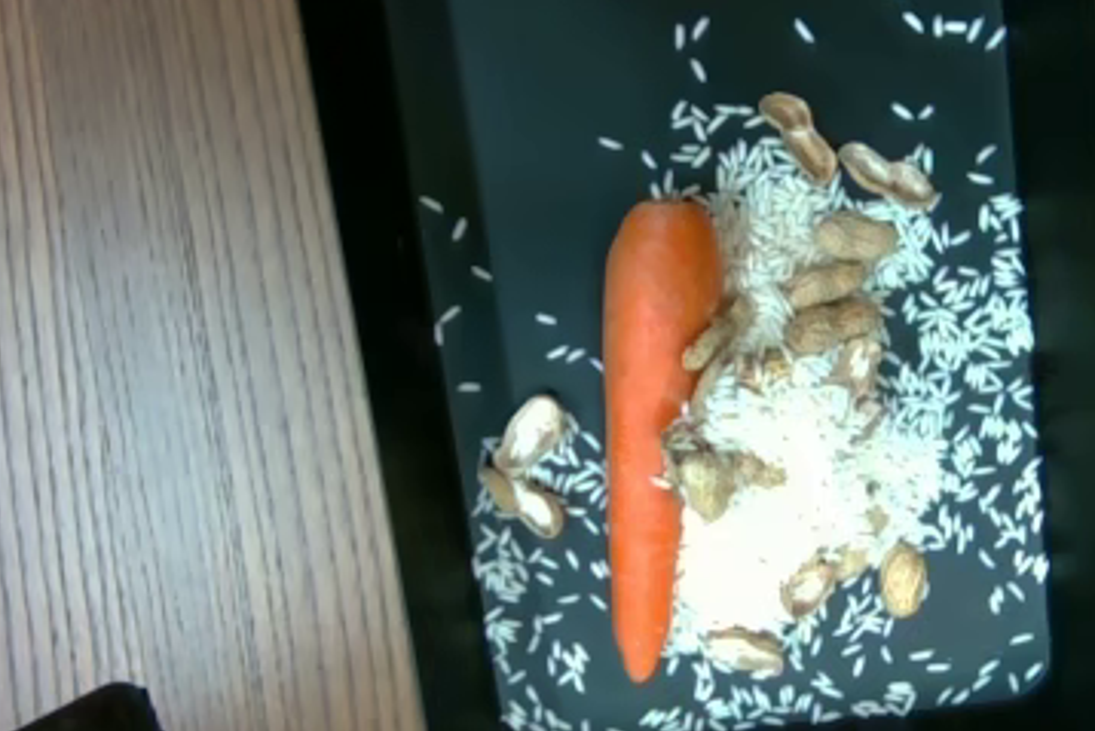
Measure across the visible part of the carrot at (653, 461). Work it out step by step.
True size ≈ 13.6 cm
Edge pixels: (643, 680), (667, 204)
Apparent size = √((667 - 643)² + (680 - 204)²) = 477 px
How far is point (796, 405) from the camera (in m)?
0.262
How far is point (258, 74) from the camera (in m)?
0.279
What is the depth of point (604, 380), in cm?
28.5
